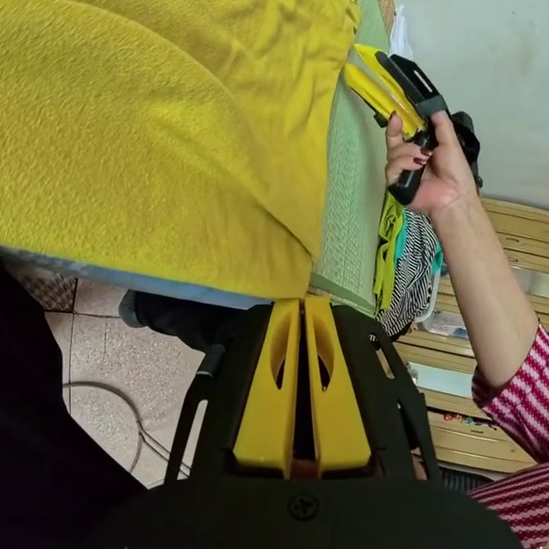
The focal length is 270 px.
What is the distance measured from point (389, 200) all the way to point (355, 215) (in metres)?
0.37

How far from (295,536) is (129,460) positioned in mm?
1055

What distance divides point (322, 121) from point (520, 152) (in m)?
1.85

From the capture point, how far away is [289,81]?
0.751ft

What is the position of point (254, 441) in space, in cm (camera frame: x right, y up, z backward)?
(-0.6, -4.4, -6.2)

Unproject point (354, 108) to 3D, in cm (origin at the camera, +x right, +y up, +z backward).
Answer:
(13.5, 30.3, -41.6)

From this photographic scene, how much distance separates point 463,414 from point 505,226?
1544 millimetres

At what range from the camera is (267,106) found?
0.21 m

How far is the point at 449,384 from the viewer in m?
1.63

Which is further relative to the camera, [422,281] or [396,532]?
[422,281]

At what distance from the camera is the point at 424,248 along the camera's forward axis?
101.7 centimetres

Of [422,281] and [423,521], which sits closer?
[423,521]

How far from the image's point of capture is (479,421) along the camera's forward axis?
136.8 centimetres

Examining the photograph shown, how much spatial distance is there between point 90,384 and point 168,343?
0.30 m

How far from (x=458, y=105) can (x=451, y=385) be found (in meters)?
1.92

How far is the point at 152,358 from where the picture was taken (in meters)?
0.82

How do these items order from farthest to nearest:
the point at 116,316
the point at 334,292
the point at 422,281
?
the point at 422,281 > the point at 116,316 > the point at 334,292

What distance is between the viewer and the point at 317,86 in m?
0.28

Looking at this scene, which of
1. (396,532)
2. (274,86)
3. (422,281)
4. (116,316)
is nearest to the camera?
(396,532)

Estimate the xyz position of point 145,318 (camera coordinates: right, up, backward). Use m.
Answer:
(-0.335, -0.107, -0.643)

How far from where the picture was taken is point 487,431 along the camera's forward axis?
1.32m

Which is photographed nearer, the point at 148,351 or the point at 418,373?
the point at 148,351

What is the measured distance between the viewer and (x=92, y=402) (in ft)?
2.09
